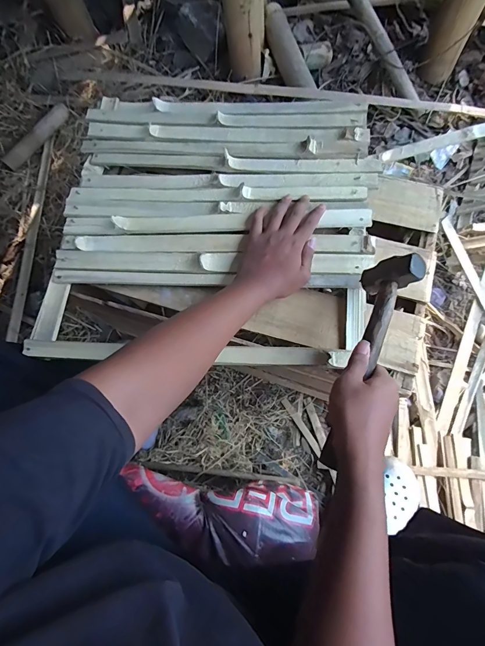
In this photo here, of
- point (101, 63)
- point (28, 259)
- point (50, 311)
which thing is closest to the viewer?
point (50, 311)

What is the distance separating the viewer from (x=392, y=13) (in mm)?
961

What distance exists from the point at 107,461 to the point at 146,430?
2.10 inches

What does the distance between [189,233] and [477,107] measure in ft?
3.16

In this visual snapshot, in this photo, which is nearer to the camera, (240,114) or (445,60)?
(240,114)

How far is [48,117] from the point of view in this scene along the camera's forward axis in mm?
952

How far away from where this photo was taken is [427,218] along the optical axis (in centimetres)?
55.4

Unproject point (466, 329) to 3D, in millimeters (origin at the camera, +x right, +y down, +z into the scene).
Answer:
(518, 15, 775)

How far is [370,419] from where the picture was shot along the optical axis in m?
0.35

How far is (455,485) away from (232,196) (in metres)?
0.74

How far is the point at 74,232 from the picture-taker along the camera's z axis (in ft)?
1.79

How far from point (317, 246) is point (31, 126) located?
38.55 inches

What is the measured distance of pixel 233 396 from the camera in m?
0.82

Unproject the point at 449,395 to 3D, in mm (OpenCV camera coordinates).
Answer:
(477, 168, 772)

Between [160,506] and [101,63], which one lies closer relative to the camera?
[160,506]

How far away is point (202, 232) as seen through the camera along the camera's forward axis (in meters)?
0.54

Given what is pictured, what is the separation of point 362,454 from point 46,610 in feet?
0.91

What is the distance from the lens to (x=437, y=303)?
87.5 centimetres

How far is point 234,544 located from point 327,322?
1.236 feet

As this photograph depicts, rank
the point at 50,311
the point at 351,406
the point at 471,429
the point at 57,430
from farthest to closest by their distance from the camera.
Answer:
the point at 471,429
the point at 50,311
the point at 351,406
the point at 57,430

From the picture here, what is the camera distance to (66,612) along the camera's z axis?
0.23 metres

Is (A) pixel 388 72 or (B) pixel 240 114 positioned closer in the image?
(B) pixel 240 114

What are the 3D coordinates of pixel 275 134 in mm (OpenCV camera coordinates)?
(57, -328, 584)
